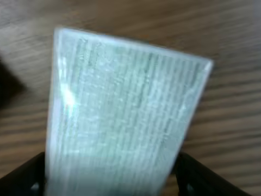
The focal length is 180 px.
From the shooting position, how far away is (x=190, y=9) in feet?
0.266

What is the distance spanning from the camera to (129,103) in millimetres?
76

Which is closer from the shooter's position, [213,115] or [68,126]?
[68,126]

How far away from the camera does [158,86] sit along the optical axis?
0.248 ft

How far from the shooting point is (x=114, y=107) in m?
0.075

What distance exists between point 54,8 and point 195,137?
9.6 cm

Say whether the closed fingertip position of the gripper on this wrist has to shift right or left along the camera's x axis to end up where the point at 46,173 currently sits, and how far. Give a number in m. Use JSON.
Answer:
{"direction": "left", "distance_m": 0.031}

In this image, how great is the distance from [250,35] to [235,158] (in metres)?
0.064

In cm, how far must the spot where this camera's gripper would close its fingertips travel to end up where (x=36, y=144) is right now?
4.4

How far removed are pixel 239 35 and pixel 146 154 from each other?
0.228 ft

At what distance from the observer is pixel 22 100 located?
88mm

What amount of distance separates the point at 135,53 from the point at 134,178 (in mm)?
58

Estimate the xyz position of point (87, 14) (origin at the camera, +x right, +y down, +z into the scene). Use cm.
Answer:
(-2.0, -3.8, 7.9)

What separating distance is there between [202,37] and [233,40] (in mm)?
15

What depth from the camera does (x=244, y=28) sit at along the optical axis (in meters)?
0.085

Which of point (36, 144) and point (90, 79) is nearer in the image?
point (90, 79)

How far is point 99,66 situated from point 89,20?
26 mm

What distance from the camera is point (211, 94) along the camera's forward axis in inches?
3.64

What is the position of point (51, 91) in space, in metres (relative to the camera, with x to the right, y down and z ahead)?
(-0.041, -0.003, 0.088)

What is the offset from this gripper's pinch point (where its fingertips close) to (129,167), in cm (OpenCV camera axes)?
(0.9, -0.1, -1.2)

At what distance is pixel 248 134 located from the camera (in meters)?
0.099

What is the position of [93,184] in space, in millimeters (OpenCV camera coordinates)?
(-18, 41, 83)

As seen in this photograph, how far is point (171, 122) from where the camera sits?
81mm

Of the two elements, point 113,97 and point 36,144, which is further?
point 36,144
